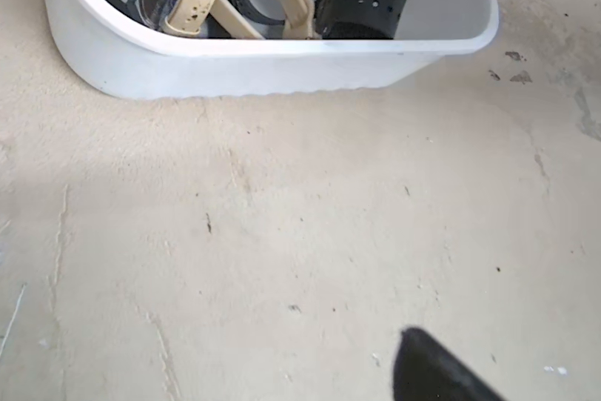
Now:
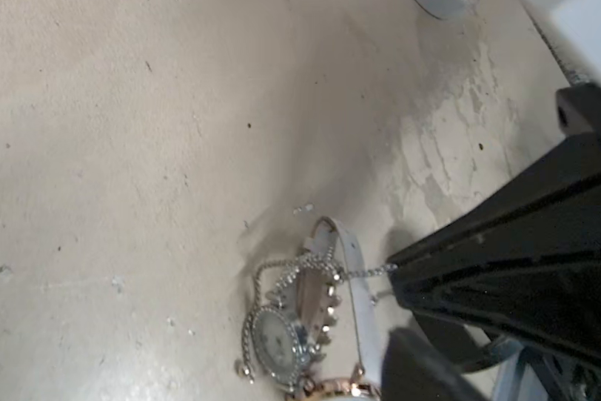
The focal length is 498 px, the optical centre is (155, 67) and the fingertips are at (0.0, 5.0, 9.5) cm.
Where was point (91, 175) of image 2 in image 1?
[359, 262]
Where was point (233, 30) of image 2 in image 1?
[484, 179]
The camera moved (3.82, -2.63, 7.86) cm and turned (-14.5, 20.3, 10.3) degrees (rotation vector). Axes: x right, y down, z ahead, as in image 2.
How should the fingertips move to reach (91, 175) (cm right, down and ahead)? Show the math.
Same point in image 1: (359, 262)
Lens distortion: small
Without the rotation = (359, 262) rotated by (14.5, -20.3, -10.3) degrees = (183, 98)
Parallax in x = 183 − 91 = 92 px
Pixels from centre = 183 − 155 = 28 px
Depth = (focal length × move right − pixels from centre × move ahead) ÷ parallax = (498 × 3.82 − 28 × 7.86) ÷ 92 = (1902.36 − 220.08) ÷ 92 = 1682.28 ÷ 92 = 18.3 cm
Right of the camera ≈ -2.3 cm
Down from the camera ≈ 3.7 cm
From the fingertips = (right, down, depth) − fingertips = (-2.3, 3.7, 18.3) − (0.0, 5.0, 9.5) = (-2.3, -1.3, 8.8) cm
Between the fingers? no
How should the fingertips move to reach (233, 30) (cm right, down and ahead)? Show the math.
Same point in image 1: (484, 179)
Lens distortion: small
Without the rotation = (484, 179) rotated by (14.5, -20.3, -10.3) degrees = (271, 7)
Parallax in x = 271 − 233 = 38 px
Pixels from centre = 271 − 155 = 116 px
Depth = (focal length × move right − pixels from centre × move ahead) ÷ parallax = (498 × 3.82 − 116 × 7.86) ÷ 38 = (1902.36 − 911.76) ÷ 38 = 990.6 ÷ 38 = 26.1 cm
Right of the camera = (x − centre x) × depth ÷ focal length = (233 − 155) × 26.1 ÷ 498 = 4.1 cm
Down from the camera = (y − centre y) × depth ÷ focal length = (30 − 67) × 26.1 ÷ 498 = -1.9 cm
From the fingertips = (right, down, depth) − fingertips = (4.1, -1.9, 26.1) − (0.0, 5.0, 9.5) = (4.1, -6.9, 16.6) cm
Between the fingers? no
